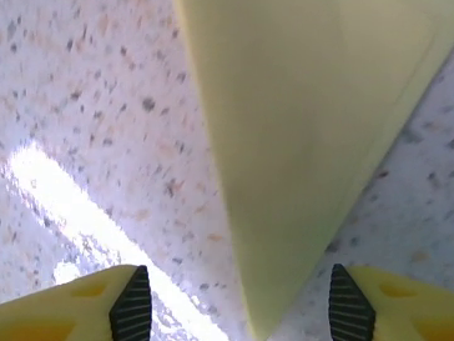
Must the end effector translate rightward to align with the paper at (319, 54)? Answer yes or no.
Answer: yes
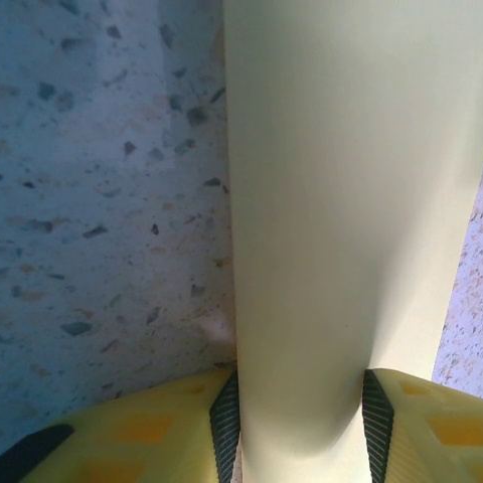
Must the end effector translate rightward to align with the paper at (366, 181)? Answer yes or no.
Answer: yes
